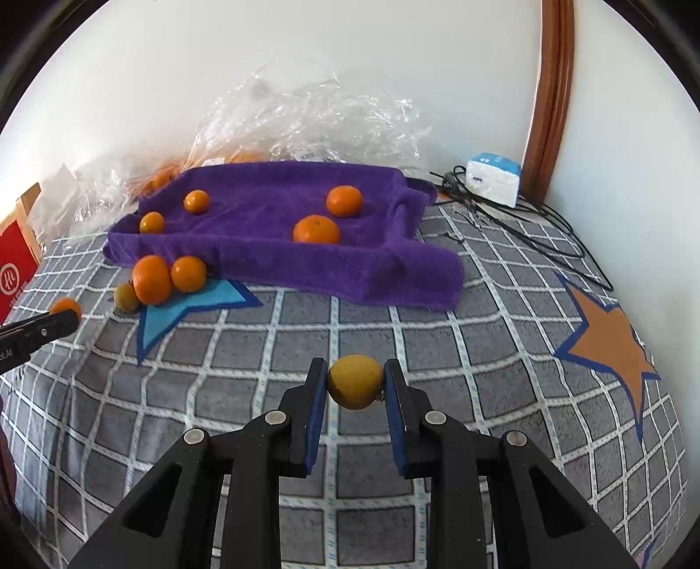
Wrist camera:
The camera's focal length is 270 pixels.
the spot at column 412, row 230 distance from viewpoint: 23.7 cm
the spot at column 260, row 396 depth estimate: 14.3 cm
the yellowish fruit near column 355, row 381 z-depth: 10.2 cm
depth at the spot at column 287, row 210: 29.4 cm
